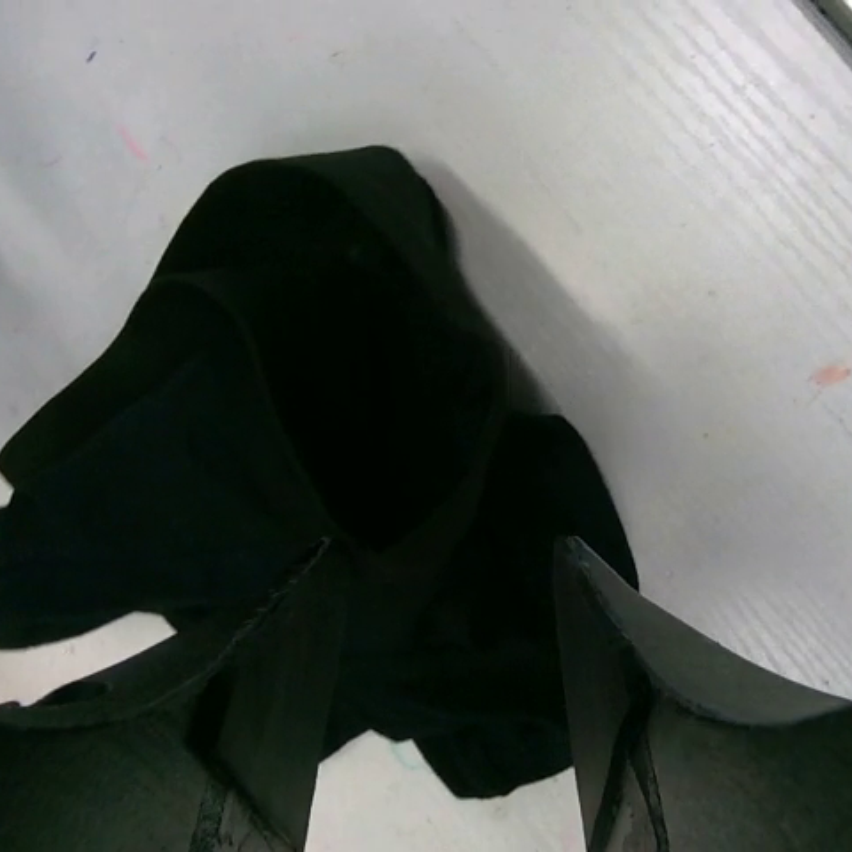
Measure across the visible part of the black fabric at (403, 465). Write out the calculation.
True span: about 17.1 cm
Edges: (91, 366), (624, 536)
Apparent span = sqrt((624 - 91)^2 + (536 - 366)^2) = 559 px
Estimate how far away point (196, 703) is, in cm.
6.7
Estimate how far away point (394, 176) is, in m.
0.180
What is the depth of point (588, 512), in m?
0.194
